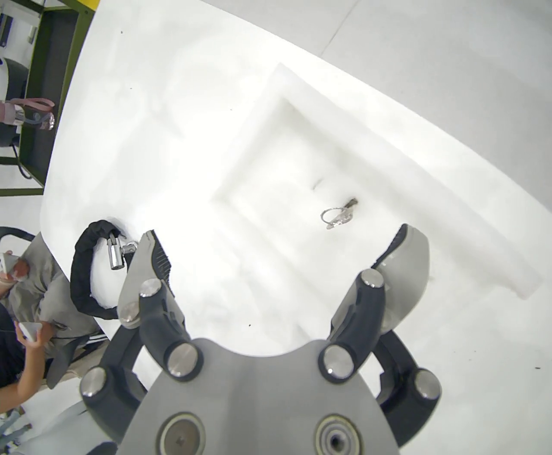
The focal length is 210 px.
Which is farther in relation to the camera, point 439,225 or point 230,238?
point 230,238

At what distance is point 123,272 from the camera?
1.175ft

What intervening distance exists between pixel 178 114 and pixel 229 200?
0.471 ft

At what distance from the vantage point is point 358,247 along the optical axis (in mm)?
190

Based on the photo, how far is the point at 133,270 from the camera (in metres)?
0.093

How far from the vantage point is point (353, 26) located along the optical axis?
654 millimetres

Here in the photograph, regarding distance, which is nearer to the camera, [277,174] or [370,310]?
[370,310]

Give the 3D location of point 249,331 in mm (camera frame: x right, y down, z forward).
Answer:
(-28, 145, 269)

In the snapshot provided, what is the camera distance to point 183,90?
25.8 centimetres

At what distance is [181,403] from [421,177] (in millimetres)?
197

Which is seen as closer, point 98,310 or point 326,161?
point 326,161

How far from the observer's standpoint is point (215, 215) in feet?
0.798

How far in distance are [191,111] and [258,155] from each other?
0.120 m

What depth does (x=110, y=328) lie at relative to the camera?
40.1cm

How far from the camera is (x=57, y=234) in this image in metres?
0.441

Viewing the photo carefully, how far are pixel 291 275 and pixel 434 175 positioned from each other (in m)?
0.168

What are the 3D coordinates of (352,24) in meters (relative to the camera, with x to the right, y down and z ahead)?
(0.292, -0.692, 0.655)
